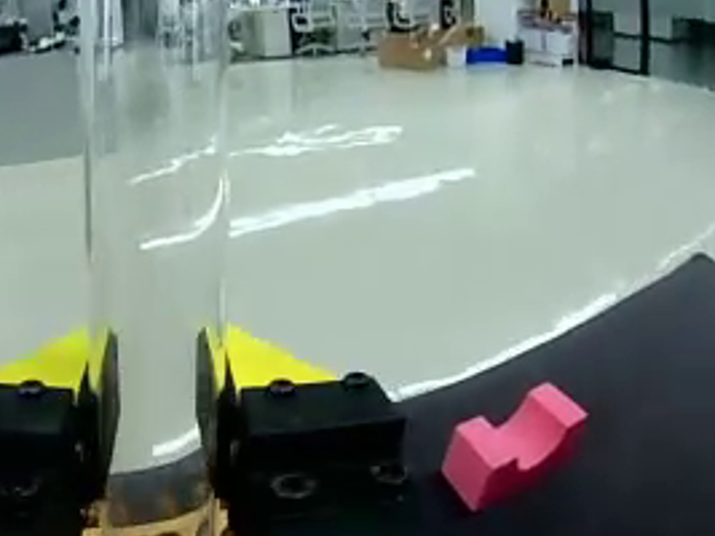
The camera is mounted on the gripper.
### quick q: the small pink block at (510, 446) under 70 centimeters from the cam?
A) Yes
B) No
A

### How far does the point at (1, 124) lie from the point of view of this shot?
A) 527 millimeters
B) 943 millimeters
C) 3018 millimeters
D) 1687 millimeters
C

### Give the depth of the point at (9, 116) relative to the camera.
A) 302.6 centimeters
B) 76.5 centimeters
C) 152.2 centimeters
A

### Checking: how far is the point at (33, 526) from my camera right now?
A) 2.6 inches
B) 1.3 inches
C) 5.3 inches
A

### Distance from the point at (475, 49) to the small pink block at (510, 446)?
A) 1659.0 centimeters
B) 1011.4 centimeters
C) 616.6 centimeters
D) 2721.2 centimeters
C

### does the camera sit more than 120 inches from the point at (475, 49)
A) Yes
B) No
A

